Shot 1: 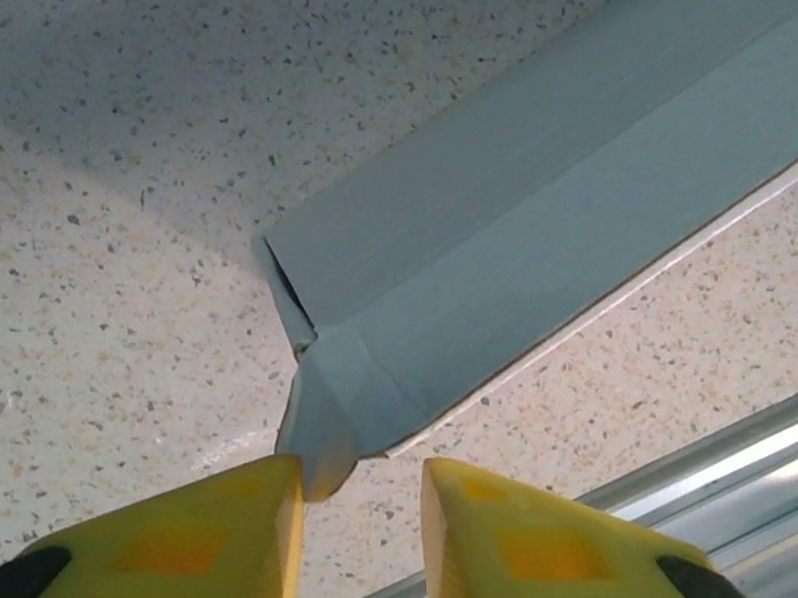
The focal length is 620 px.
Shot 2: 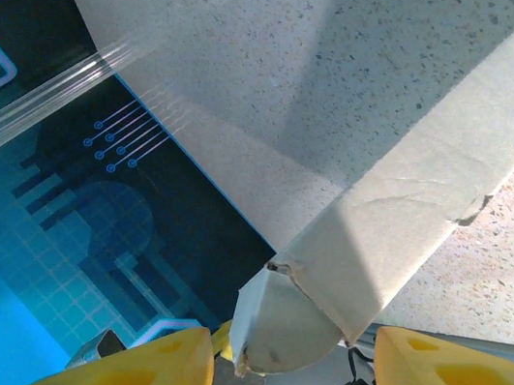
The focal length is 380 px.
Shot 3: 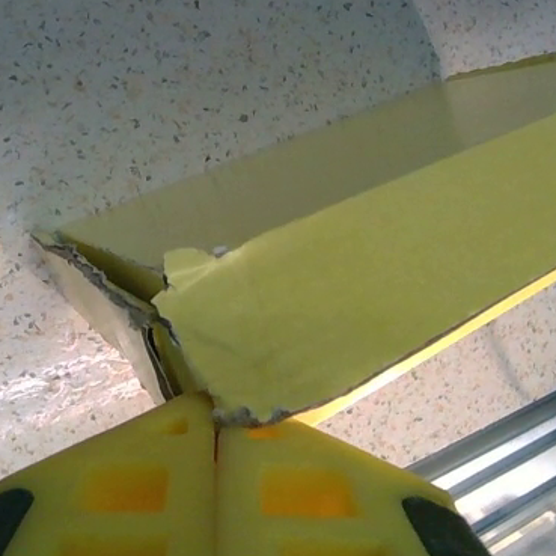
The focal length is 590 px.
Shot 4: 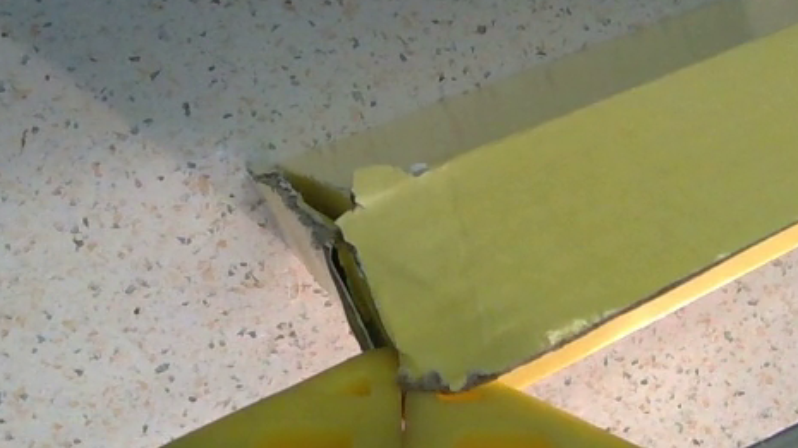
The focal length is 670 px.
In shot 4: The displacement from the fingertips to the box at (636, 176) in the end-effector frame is 0.033m right, 0.026m up and 0.016m forward.
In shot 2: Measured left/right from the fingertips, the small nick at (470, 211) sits 0.050m right.
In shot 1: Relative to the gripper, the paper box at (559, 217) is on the right.
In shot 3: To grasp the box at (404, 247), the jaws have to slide right.
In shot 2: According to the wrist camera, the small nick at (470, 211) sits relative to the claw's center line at 0.024m up.
